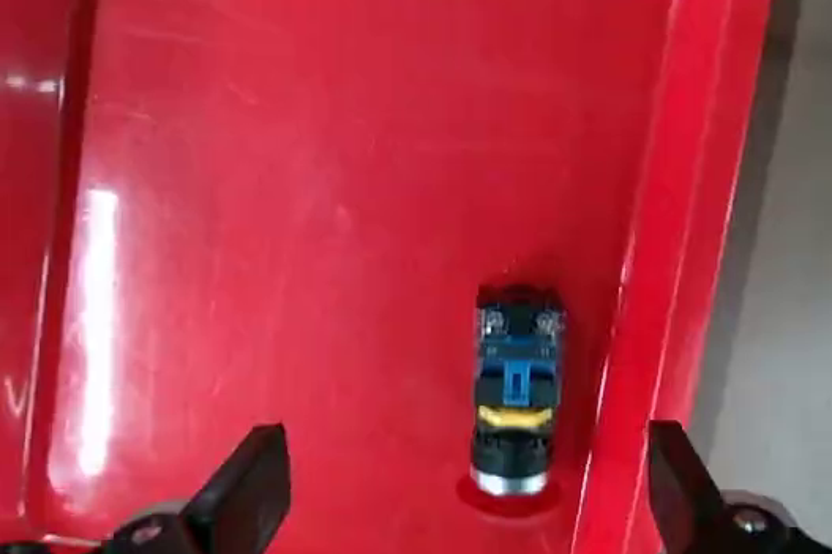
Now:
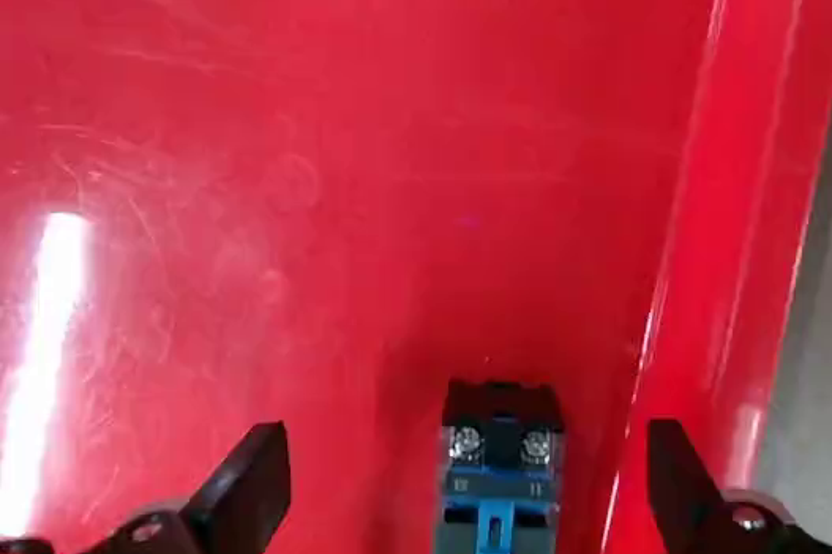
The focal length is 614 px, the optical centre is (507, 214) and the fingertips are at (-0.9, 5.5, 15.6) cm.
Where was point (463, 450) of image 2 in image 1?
[492, 327]
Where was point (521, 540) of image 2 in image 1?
[536, 389]
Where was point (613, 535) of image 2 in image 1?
[605, 408]
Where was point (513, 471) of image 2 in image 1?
[529, 339]
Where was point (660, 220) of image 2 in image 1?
[635, 162]
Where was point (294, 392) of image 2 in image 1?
[364, 299]
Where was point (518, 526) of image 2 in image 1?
[533, 379]
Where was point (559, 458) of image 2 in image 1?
[561, 333]
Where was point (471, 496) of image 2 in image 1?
[498, 359]
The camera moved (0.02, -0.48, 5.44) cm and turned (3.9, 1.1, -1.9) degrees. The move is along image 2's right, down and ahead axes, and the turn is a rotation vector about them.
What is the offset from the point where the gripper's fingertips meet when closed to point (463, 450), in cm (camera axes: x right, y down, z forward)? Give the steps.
In image 1: (492, 327)
Lens distortion: small
Without the rotation = (492, 327) rotated by (-3.9, -1.1, 1.9) degrees = (475, 370)
Shift in y = 370 − 450 = -80 px
Pixels from centre = 370 − 214 = 156 px
Depth = (focal length × move down − pixels from centre × move ahead) / shift = (614 × (-0.48) − 156 × 5.44) / (-80) = (-294.72 − 848.64) / (-80) = -1143.36 / (-80) = 14.3 cm
Right of the camera = (x − centre x) × depth / focal length = (463 − 507) × 14.3 / 614 = -1.0 cm
Down from the camera = (y − centre y) × depth / focal length = (450 − 214) × 14.3 / 614 = 5.5 cm
Offset = (right, down, depth) − fingertips = (-1.0, 5.5, 14.3) − (-0.9, 5.5, 15.6) = (-0.1, 0.0, -1.3) cm
Between the fingers? yes
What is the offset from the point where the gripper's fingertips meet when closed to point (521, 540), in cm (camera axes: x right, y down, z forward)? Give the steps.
In image 1: (536, 389)
Lens distortion: small
Without the rotation = (536, 389) rotated by (-3.9, -1.1, 1.9) degrees = (518, 436)
Shift in y = 436 − 540 = -104 px
Pixels from centre = 436 − 214 = 222 px
Depth = (focal length × move down − pixels from centre × move ahead) / shift = (614 × (-0.48) − 222 × 5.44) / (-104) = (-294.72 − 1207.68) / (-104) = -1502.4 / (-104) = 14.4 cm
Right of the camera = (x − centre x) × depth / focal length = (521 − 507) × 14.4 / 614 = 0.3 cm
Down from the camera = (y − centre y) × depth / focal length = (540 − 214) × 14.4 / 614 = 7.6 cm
Offset = (right, down, depth) − fingertips = (0.3, 7.6, 14.4) − (-0.9, 5.5, 15.6) = (1.2, 2.1, -1.2) cm
Between the fingers? no
